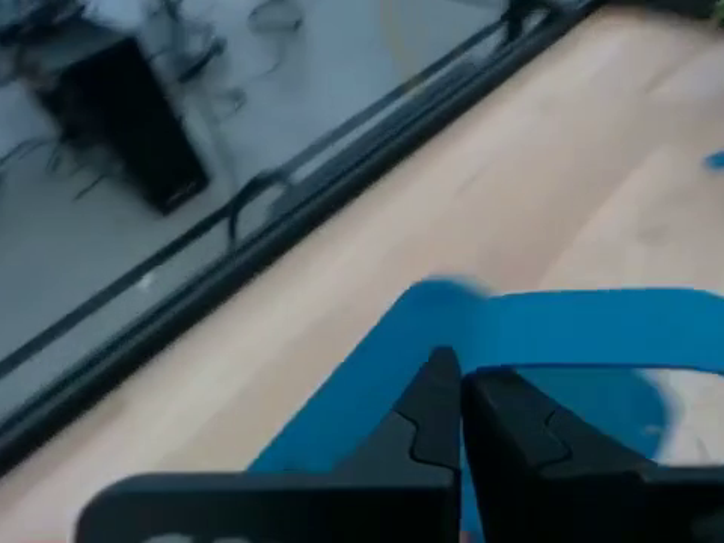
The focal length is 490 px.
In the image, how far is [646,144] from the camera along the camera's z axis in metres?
0.37

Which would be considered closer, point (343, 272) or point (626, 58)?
point (343, 272)

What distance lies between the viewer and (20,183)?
212.5 cm

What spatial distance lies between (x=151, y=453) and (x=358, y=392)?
0.13 metres

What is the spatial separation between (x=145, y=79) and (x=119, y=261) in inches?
23.25

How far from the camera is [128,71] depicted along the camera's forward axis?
150.7 cm

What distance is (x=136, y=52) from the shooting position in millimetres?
1493

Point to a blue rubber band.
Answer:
(616,340)

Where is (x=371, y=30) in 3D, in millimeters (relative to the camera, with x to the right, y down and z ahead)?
(56, -1256, 2561)

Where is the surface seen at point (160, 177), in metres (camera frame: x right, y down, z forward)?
(-0.680, -0.321, 1.733)

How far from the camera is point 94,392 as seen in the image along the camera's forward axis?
30.4 cm

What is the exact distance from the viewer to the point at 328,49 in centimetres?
249.8

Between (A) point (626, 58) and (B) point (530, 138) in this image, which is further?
(A) point (626, 58)

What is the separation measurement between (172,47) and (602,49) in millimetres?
2534

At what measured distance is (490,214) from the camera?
0.35m

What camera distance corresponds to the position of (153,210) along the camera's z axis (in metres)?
1.85

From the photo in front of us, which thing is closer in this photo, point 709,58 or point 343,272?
point 343,272

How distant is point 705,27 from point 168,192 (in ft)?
5.46
